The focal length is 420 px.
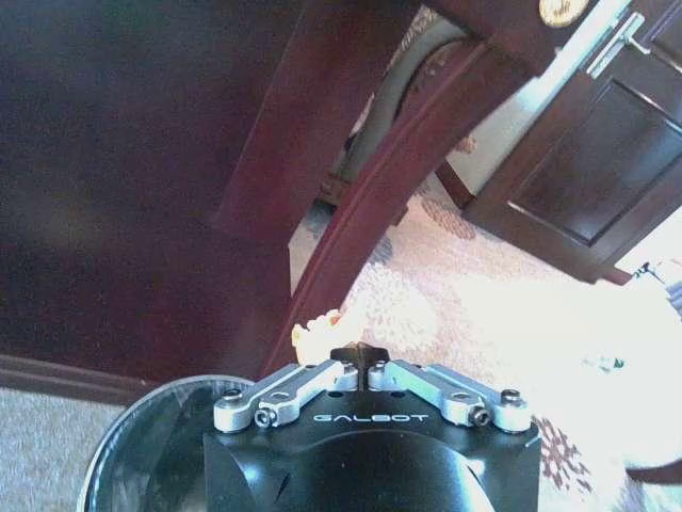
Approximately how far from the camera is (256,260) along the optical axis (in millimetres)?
914

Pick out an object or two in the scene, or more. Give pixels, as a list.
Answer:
- round brown trash bin (137, 453)
- small orange-yellow scrap (315, 323)

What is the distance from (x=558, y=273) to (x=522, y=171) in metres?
0.595

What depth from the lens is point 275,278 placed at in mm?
903

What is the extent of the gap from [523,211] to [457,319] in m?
0.962

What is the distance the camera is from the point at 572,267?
85.58 inches

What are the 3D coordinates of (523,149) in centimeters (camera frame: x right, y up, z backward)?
(82.9, 48.3, -184.2)

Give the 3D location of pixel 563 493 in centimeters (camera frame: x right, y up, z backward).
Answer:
(53.0, -55.1, -96.9)

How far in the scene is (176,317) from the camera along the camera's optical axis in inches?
27.96

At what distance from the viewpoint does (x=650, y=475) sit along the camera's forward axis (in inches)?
44.14

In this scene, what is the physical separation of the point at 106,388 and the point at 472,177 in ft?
6.251

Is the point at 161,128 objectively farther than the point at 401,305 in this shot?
No

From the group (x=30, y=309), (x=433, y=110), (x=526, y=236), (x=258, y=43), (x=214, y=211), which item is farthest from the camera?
(x=526, y=236)

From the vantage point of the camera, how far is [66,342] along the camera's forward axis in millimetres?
593

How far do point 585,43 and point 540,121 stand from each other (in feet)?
1.110

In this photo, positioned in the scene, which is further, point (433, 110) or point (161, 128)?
point (161, 128)

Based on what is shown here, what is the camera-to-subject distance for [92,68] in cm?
66.4

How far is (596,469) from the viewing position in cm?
109.4
